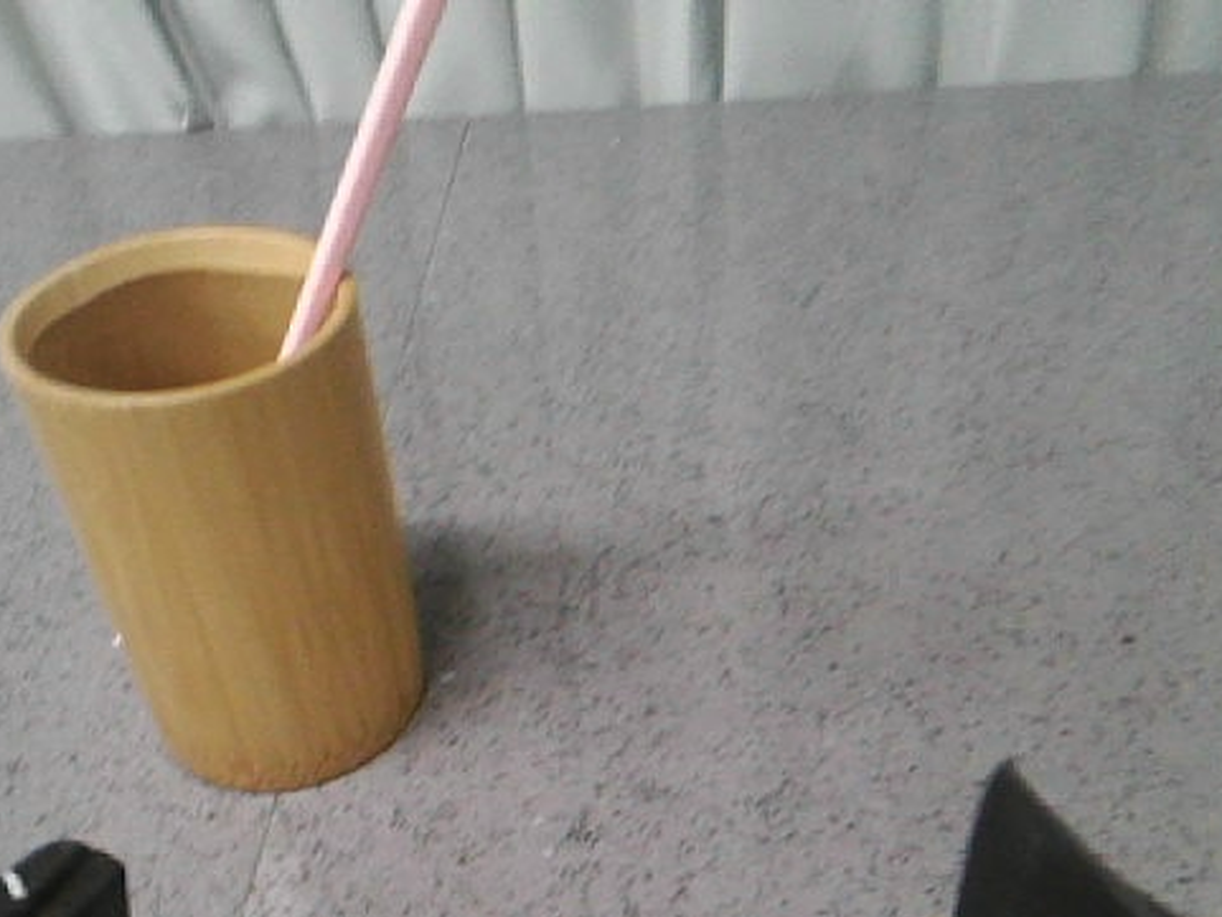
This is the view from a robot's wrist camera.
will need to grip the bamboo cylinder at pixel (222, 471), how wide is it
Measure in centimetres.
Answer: Approximately 7.6 cm.
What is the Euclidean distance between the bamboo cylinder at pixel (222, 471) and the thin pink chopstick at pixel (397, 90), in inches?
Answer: Approximately 3.6 in.
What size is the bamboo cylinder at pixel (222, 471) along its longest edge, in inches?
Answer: Approximately 5.9 in.
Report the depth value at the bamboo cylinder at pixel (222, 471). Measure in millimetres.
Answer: Approximately 274 mm.
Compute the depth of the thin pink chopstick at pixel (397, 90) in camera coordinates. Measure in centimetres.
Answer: Approximately 27.4 cm.
